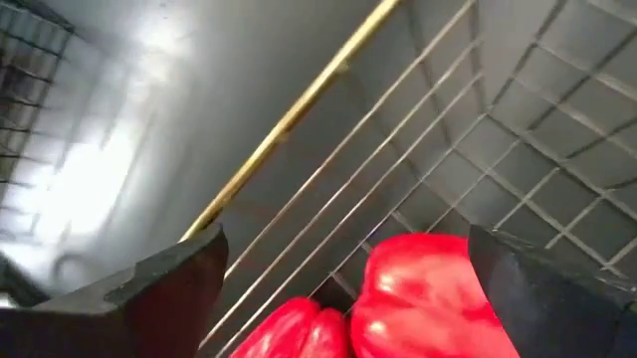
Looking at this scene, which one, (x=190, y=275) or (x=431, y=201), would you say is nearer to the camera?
(x=190, y=275)

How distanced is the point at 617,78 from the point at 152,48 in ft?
1.089

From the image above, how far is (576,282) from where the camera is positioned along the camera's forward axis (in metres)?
0.066

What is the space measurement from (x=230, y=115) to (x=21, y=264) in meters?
0.265

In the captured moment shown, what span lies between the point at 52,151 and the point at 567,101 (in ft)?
1.383

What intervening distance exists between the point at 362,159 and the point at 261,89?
0.313 feet

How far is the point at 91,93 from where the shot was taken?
30.0 cm

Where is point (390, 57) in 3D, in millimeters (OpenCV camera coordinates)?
(46, -83, 213)

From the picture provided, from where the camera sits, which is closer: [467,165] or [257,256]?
[467,165]

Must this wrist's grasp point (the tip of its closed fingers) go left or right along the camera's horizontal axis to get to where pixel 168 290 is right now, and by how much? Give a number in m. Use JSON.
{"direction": "left", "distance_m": 0.044}

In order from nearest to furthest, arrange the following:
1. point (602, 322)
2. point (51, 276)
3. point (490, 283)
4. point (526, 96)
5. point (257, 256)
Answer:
point (602, 322), point (490, 283), point (526, 96), point (257, 256), point (51, 276)

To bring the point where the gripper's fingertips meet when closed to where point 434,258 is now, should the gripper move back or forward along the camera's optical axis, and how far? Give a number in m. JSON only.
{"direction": "forward", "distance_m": 0.044}

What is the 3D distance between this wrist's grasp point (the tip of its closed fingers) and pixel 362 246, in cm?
10.2

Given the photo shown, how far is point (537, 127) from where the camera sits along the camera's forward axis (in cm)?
18.2

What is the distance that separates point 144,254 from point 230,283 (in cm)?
8.5

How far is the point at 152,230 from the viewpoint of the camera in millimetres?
263

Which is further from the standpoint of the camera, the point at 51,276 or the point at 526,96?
the point at 51,276

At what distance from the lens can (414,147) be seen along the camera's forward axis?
20.3 cm

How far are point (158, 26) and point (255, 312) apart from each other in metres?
0.254

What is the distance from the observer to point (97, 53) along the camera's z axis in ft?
0.991

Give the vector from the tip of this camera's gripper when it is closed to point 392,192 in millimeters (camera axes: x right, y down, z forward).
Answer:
(35, -13, 95)

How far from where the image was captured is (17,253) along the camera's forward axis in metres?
0.315

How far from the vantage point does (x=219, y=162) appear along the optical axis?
24.8 centimetres

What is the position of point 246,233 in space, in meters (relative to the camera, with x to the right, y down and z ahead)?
(-0.055, 0.037, 0.236)

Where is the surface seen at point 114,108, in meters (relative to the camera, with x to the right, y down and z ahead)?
(-0.186, -0.067, 0.288)

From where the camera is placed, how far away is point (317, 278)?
0.216m

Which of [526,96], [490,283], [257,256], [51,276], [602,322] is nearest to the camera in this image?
[602,322]
